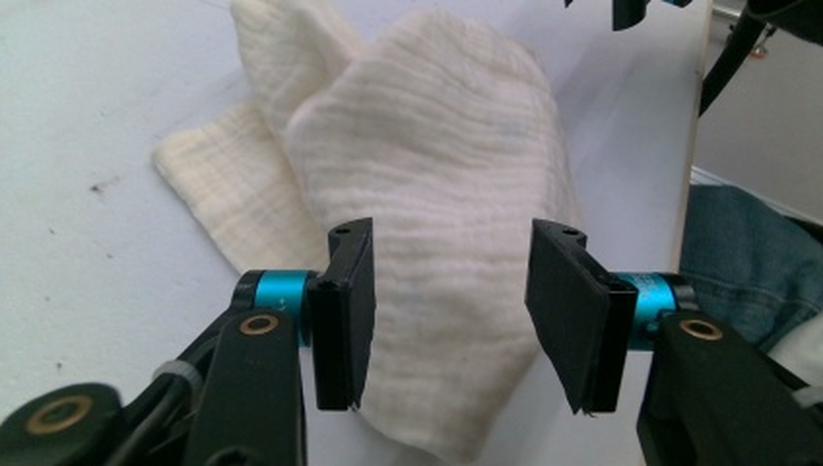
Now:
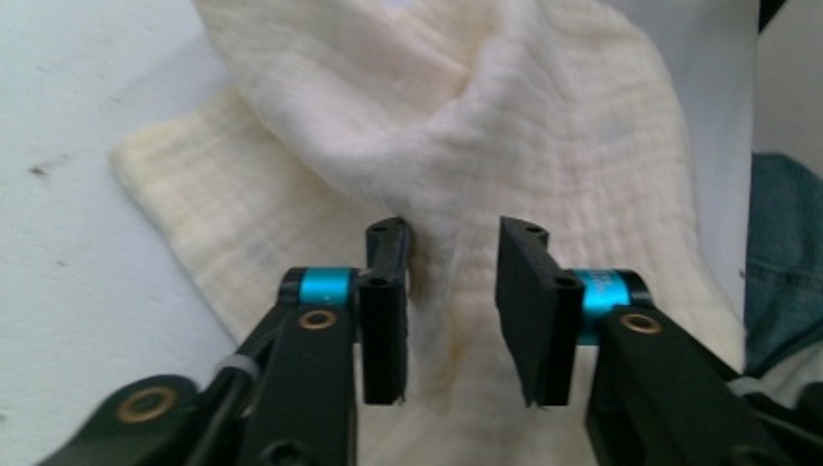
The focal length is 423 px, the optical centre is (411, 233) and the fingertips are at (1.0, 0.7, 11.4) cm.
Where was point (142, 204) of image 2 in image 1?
[174, 186]
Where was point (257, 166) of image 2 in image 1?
[257, 157]
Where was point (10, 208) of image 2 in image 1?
[74, 216]
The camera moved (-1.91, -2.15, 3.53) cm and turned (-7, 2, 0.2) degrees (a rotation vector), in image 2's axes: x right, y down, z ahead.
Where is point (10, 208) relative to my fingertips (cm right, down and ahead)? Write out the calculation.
In image 1: (74, 216)
Lens distortion: small
Without the rotation = (74, 216) rotated by (7, -2, -0.2) degrees = (45, 164)
Parallax in y = 164 - 208 = -44 px
Pixels from centre = 164 - 233 = -69 px
Depth = (focal length * move down - pixels from centre * move ahead) / parallax = (423 * (-2.15) - (-69) * 3.53) / (-44) = (-909.45 - (-243.57)) / (-44) = -665.88 / (-44) = 15.1 cm
Right of the camera ≈ -14.5 cm
Down from the camera ≈ -0.9 cm
From the fingertips = (right, down, depth) - fingertips = (-14.5, -0.9, 15.1) - (1.0, 0.7, 11.4) = (-15.5, -1.6, 3.7) cm
Between the fingers? no
